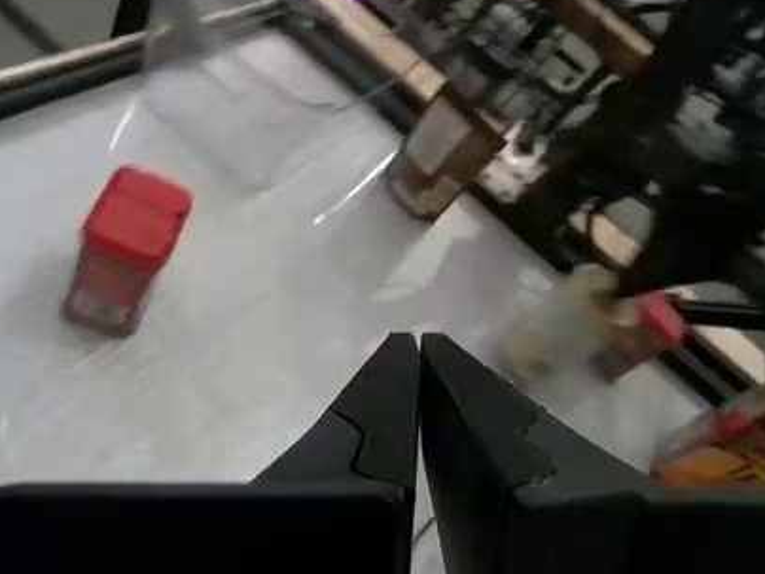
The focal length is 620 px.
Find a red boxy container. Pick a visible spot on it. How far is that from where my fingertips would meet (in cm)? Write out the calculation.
Where the fingertips would meet: pixel (422, 364), depth ≈ 11.0 cm
Red boxy container: pixel (141, 211), depth ≈ 34.3 cm
Forward = object depth − fingertip depth = 34.3 − 11.0 = 23.3 cm
Right of the fingertips ≈ -13.6 cm
Down from the fingertips ≈ -4.5 cm
Straight-line distance = √(forward² + right² + down²) = √(23.3² + (-13.6)² + (-4.5)²) = 27.4 cm
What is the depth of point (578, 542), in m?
0.046
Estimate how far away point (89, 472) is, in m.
0.328
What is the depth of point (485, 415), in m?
0.073
